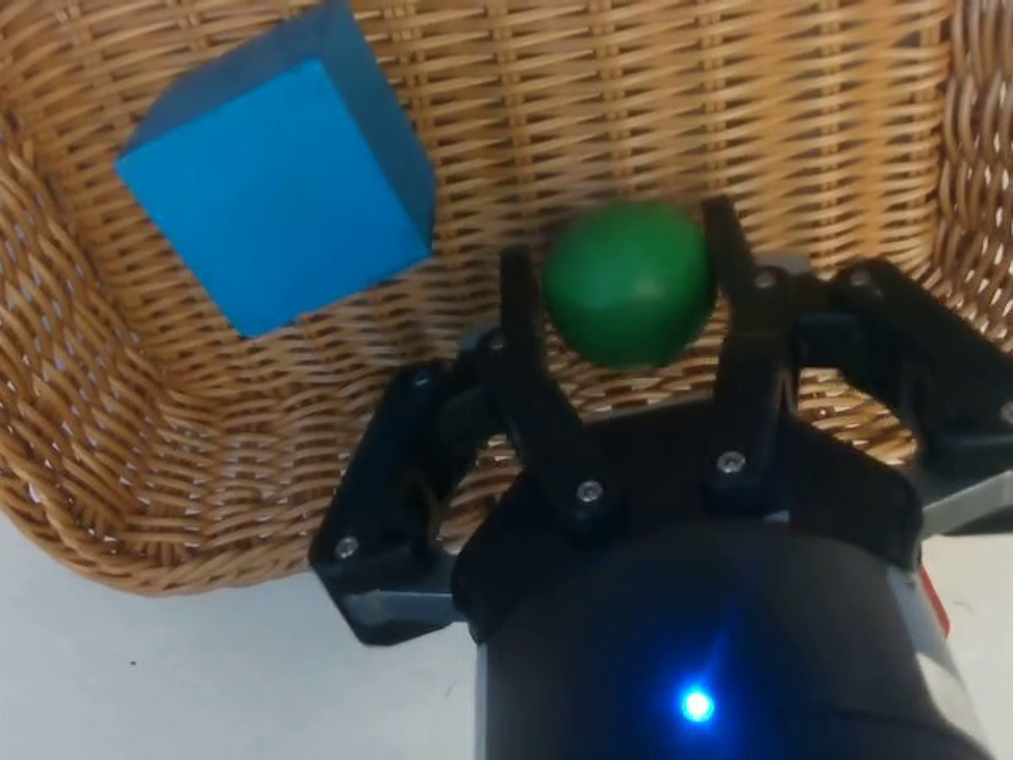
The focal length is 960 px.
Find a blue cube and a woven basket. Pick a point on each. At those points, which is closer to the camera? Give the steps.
Blue cube: at (279, 165), depth ~ 20.1 cm
Woven basket: at (174, 450), depth ~ 29.9 cm
Depths: 20.1 < 29.9
Closer to the camera: blue cube
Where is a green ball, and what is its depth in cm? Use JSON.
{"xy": [627, 284], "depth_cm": 21.1}
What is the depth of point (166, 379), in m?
0.301
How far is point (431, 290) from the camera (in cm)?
28.6
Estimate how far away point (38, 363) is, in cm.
26.0
